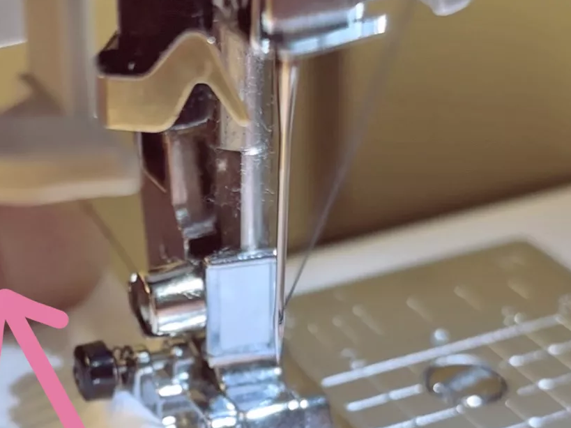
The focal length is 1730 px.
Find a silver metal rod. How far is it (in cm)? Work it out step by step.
Location: (282, 182)
Edge pixels: (279, 359), (285, 56)
Size in the image = sqrt((285 - 279)^2 + (359 - 56)^2) = 303 px
Real size: about 2.2 cm
Distance = focal length * real size / size in the image = 1730 * 2.2 / 303 = 12.6 cm
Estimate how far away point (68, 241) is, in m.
0.173
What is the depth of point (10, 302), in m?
0.168
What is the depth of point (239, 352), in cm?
14.5
